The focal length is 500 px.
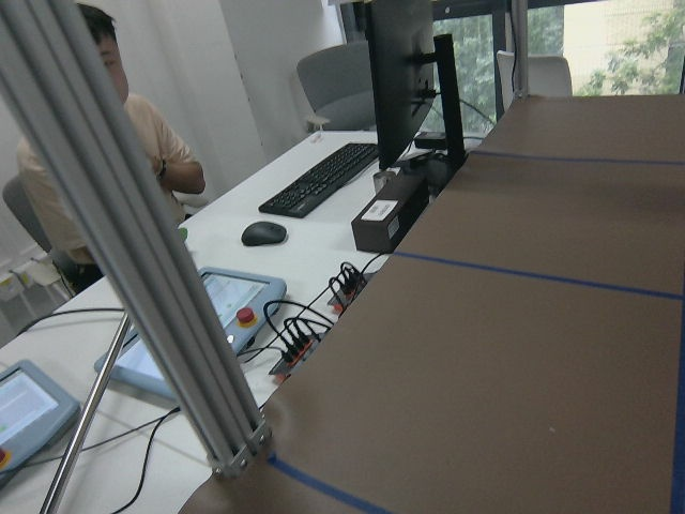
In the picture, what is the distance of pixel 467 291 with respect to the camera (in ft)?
1.880

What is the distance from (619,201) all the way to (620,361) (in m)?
0.252

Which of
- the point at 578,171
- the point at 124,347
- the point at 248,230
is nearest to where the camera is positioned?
the point at 578,171

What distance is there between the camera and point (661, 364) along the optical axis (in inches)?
19.88

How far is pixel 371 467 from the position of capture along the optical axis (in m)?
0.448

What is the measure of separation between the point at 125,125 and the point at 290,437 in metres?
0.312

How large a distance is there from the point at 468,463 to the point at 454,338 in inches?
5.10

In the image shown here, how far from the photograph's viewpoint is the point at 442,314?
553 millimetres

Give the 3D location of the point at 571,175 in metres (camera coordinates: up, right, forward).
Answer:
(0.119, 0.325, 0.706)

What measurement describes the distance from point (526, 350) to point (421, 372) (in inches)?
4.51

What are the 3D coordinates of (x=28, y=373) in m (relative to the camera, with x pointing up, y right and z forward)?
(-0.185, -0.508, 0.800)

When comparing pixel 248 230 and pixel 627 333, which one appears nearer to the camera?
pixel 627 333

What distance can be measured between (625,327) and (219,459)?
0.436 m

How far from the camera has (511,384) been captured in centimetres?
49.7

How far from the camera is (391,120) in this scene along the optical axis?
784 mm

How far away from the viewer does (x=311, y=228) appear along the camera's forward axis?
3.102 ft

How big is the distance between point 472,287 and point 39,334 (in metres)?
0.764

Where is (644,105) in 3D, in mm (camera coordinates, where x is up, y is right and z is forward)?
(256, 503, 824)

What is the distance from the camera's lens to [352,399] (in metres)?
0.490

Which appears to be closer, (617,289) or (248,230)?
(617,289)

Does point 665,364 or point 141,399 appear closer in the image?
point 665,364

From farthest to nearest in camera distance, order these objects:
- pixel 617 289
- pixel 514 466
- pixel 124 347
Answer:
pixel 124 347, pixel 617 289, pixel 514 466

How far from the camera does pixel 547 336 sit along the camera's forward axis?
53.1 cm
